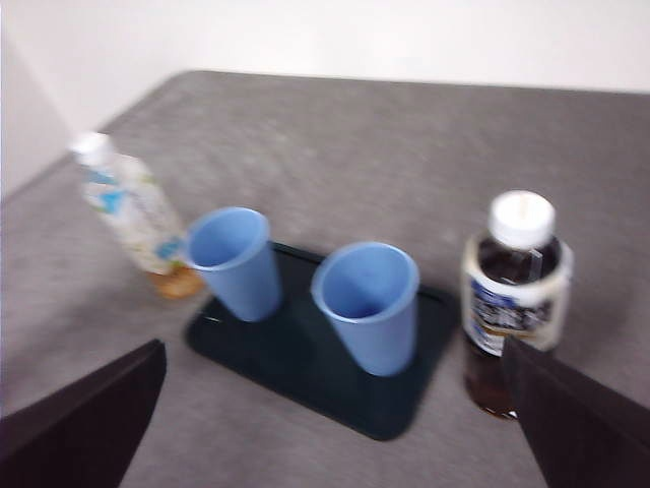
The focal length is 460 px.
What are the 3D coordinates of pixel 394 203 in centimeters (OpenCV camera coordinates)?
(7.8, -4.9, 58.2)

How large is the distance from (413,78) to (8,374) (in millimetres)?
719

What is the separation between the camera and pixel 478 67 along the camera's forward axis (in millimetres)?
721

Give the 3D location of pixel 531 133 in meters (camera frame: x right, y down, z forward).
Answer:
(0.266, -0.146, 0.617)

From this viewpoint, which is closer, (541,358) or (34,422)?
(34,422)

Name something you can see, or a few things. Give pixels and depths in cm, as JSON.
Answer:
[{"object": "tray", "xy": [306, 367], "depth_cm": 44.4}, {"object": "dark bottle", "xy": [513, 306], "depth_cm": 26.7}]

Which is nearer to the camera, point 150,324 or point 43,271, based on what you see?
point 150,324

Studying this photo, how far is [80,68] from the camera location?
3.928ft

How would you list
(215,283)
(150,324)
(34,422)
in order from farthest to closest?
(150,324)
(215,283)
(34,422)

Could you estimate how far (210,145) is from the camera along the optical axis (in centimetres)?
77.8

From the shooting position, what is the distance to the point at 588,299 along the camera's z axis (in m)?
0.434

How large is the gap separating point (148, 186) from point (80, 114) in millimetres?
1104

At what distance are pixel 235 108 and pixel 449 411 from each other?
66.9 cm

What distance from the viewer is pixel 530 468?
34.9cm

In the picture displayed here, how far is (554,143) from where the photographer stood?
59.3 centimetres

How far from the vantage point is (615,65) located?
2.062 ft

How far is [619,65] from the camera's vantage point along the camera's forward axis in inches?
24.68

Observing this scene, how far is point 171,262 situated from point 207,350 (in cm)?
10.5
